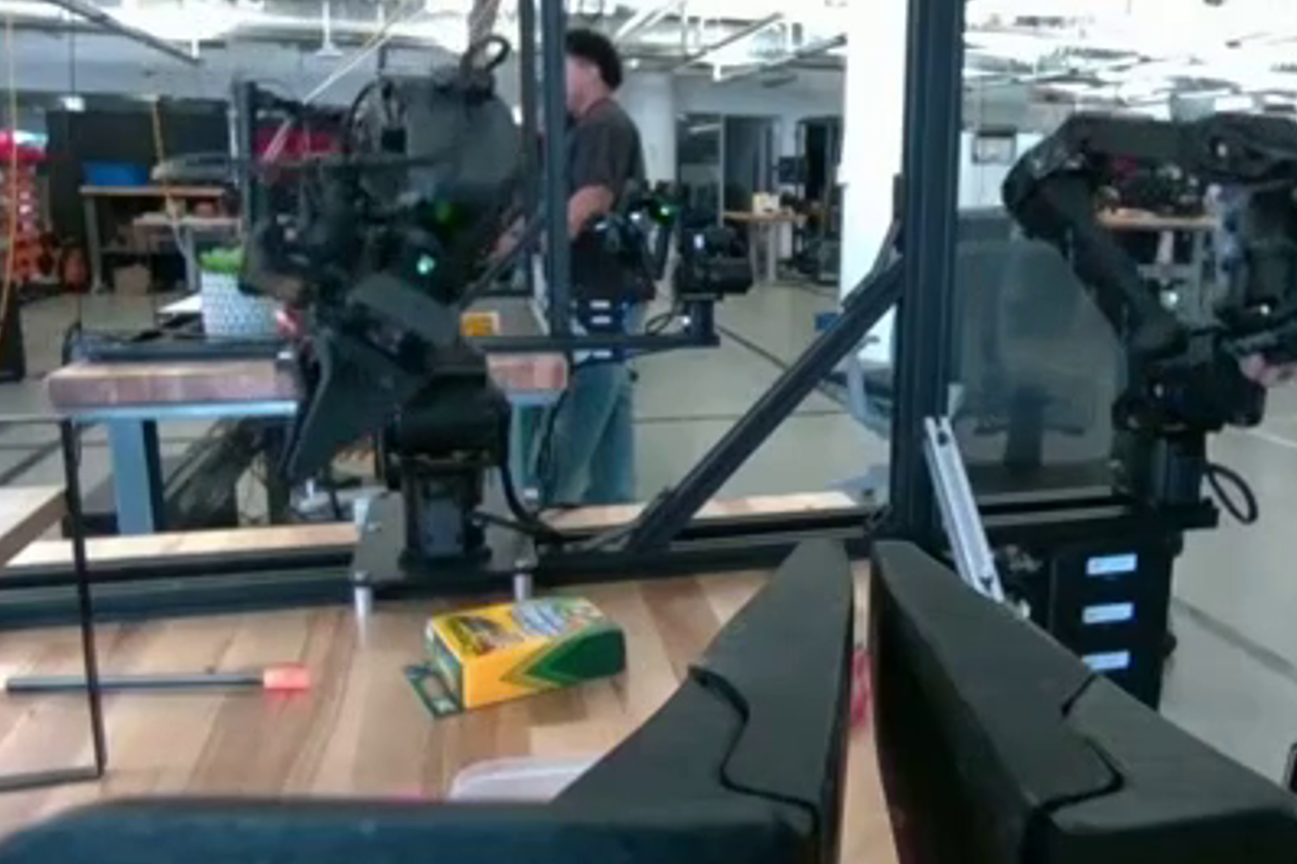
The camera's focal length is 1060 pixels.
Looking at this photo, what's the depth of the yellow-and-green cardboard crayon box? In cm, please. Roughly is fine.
59 centimeters.
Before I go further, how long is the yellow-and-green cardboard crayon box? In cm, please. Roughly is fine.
11 centimeters.
